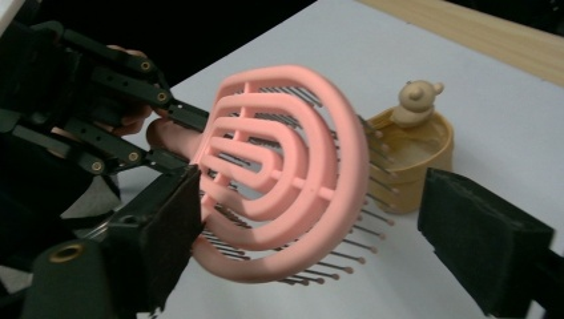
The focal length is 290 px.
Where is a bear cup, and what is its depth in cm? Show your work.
Position in the image: (411, 156)
Edges: (407, 83), (413, 212)
Apparent size = √((413 - 407)² + (212 - 83)²) = 129 px
Real size ≈ 11.5 cm
Distance from the camera = focal length · real size / apparent size = 290 · 11.5 / 129 = 25.9 cm
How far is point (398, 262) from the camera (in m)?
0.250
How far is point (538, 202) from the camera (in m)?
0.243
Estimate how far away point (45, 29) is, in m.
0.166
